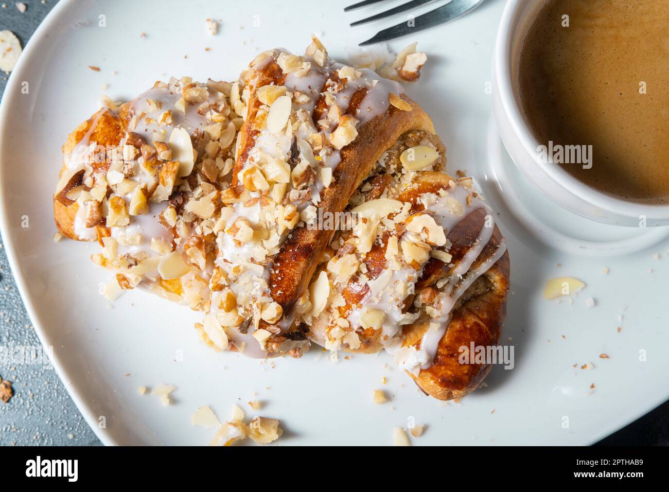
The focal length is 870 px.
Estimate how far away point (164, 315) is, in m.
0.356
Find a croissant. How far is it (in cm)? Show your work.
Location: (274, 208)
Endpoints: (70, 138), (505, 292)
Apparent span = √((505 − 70)² + (292 − 138)²) = 461 px
True span ≈ 16.3 cm
Distance = focal length × true span / apparent span = 870 × 16.3 / 461 = 30.8 cm
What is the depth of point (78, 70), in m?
0.357
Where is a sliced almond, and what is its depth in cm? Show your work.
Location: (379, 207)
Endpoints: (351, 211), (403, 204)
Apparent span = √((403 − 351)² + (211 − 204)²) = 52 px
True span ≈ 1.9 cm
Distance = focal length × true span / apparent span = 870 × 1.9 / 52 = 31.8 cm
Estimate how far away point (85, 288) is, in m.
0.355
